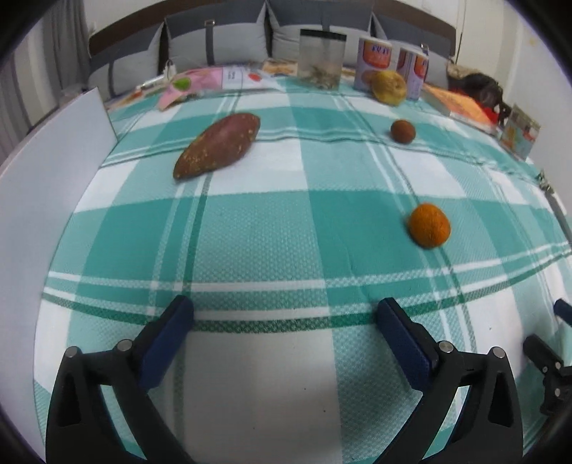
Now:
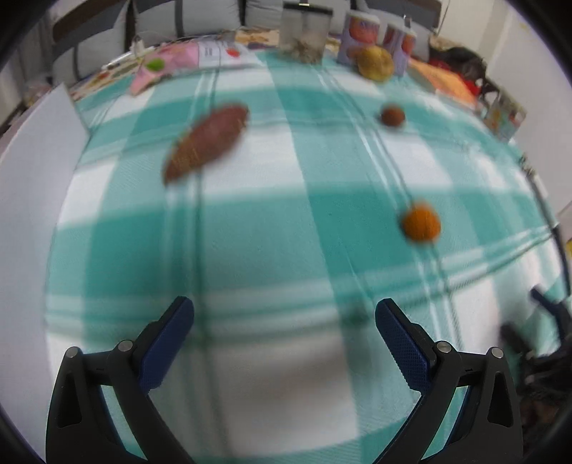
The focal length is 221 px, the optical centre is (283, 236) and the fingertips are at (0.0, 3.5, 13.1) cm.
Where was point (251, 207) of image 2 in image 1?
[252, 203]
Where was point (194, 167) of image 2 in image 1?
[205, 169]
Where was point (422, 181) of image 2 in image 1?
[432, 191]
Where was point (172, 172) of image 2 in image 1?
[183, 170]
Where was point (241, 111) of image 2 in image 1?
[252, 120]
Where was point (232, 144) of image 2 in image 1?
[242, 152]
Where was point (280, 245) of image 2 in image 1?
[275, 238]
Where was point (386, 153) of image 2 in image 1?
[395, 165]
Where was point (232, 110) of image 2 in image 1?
[243, 118]
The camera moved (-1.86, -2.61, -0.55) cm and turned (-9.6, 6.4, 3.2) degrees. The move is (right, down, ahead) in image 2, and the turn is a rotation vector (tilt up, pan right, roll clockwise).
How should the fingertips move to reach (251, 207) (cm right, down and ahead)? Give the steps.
In image 1: (252, 203)
Lens distortion: small
Without the rotation = (252, 203) rotated by (9.6, -6.4, -3.2) degrees = (221, 165)
Parallax in y = 165 - 207 = -42 px
Pixels from centre = 165 - 236 = -71 px
Depth = (focal length × move down - pixels from centre × move ahead) / parallax = (221 × (-2.61) - (-71) × (-0.55)) / (-42) = (-576.81 - 39.05) / (-42) = -615.86 / (-42) = 14.7 cm
Right of the camera = (x - centre x) × depth / focal length = (251 - 283) × 14.7 / 221 = -2.1 cm
Down from the camera = (y - centre y) × depth / focal length = (207 - 236) × 14.7 / 221 = -1.9 cm
Offset = (right, down, depth) - fingertips = (-2.1, -1.9, 14.7) - (0.0, 3.5, 13.1) = (-2.1, -5.4, 1.6) cm
If I closed now, would that point be between the fingertips? no
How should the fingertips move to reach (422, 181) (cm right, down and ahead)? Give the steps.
In image 1: (432, 191)
Lens distortion: large, but it has little effect on this depth
Without the rotation = (432, 191) rotated by (9.6, -6.4, -3.2) degrees = (401, 147)
Parallax in y = 147 - 181 = -34 px
Pixels from centre = 147 - 236 = -89 px
Depth = (focal length × move down - pixels from centre × move ahead) / parallax = (221 × (-2.61) - (-89) × (-0.55)) / (-34) = (-576.81 - 48.95) / (-34) = -625.76 / (-34) = 18.4 cm
Right of the camera ≈ 13.9 cm
Down from the camera ≈ -5.4 cm
Offset = (right, down, depth) - fingertips = (13.9, -5.4, 18.4) - (0.0, 3.5, 13.1) = (13.9, -8.9, 5.3) cm
If I closed now, would that point be between the fingertips? no
